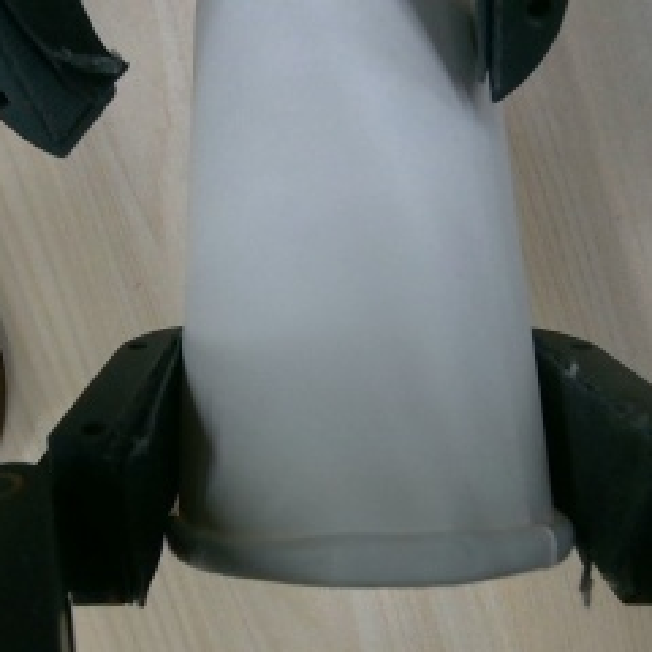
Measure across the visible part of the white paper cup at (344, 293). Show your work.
Physical size ≈ 4.3 cm
Opposite edges: (188, 293), (525, 293)
Size in pixels = 525 - 188 = 337 px
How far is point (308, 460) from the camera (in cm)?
6.1
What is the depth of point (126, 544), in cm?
6.4
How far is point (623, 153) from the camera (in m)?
0.150
